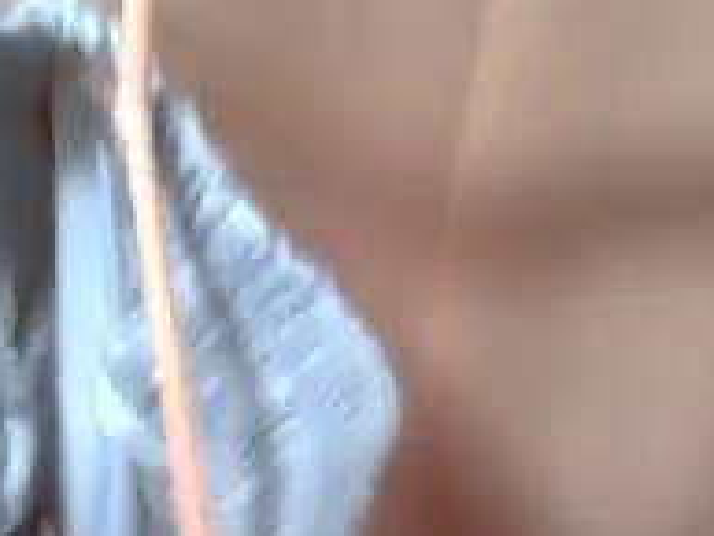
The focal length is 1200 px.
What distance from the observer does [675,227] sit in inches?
15.84

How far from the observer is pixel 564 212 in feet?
1.315

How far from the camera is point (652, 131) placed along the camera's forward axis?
15.17 inches

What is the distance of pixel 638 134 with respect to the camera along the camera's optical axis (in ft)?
1.267

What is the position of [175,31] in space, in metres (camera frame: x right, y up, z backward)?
(-0.056, 0.071, -0.378)

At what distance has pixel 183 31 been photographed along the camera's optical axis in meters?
0.377

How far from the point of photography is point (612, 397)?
438 millimetres

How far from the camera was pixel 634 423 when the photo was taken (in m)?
0.444

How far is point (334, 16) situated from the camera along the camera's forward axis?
1.223 ft

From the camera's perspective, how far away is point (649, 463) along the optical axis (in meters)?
0.455

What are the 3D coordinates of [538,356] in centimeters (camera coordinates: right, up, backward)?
(6.3, -3.2, -43.0)
